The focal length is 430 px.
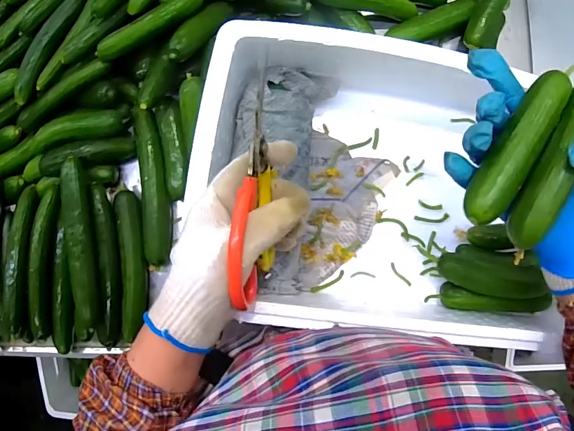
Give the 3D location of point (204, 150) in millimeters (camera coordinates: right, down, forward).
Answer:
(-72, -58, 363)

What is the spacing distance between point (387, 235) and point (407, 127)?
126 millimetres

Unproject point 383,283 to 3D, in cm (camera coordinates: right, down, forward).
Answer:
(10.5, 7.3, 45.1)

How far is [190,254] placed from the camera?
11.90 inches

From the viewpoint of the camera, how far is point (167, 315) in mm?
295

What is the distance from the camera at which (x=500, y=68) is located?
26.9 centimetres

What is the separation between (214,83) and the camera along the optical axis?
36.8 centimetres

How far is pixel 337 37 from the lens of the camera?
1.224 feet

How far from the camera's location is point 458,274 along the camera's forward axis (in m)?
0.408

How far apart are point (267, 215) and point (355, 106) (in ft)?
0.747

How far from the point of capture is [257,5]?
1.510ft

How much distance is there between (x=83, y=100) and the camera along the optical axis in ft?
1.449

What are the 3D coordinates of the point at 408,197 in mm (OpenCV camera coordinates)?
(133, -22, 460)

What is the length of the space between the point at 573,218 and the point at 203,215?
0.898 feet

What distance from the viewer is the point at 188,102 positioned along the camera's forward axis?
40.7 centimetres
